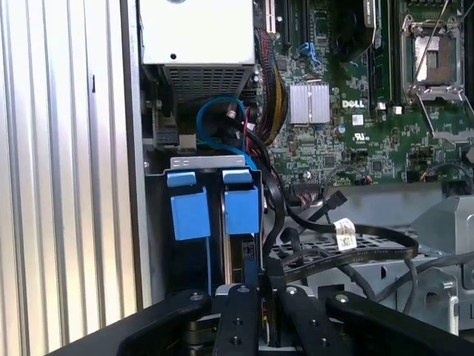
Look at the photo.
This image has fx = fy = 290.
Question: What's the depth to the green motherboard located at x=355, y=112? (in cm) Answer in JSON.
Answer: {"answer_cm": 32.7}

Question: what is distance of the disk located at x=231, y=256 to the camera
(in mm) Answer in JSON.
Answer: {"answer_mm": 182}

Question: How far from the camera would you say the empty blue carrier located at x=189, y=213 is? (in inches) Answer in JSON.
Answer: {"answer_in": 6.8}

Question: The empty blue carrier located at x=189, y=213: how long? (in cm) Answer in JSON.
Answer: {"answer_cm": 4.0}

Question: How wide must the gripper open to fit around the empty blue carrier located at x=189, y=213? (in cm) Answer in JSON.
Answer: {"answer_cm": 2.1}

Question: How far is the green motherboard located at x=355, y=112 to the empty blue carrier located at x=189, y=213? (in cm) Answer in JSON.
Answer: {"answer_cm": 24.3}

